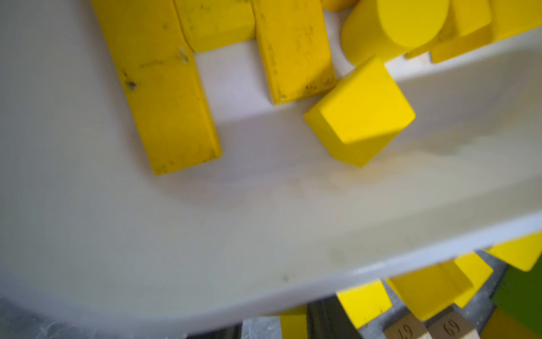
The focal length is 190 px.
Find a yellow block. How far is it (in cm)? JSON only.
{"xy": [217, 23], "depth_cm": 7.7}
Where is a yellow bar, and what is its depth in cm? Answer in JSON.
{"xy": [290, 26], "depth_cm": 7.9}
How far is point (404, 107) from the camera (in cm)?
7.6
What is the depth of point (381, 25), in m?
0.070
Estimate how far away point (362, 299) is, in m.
0.109
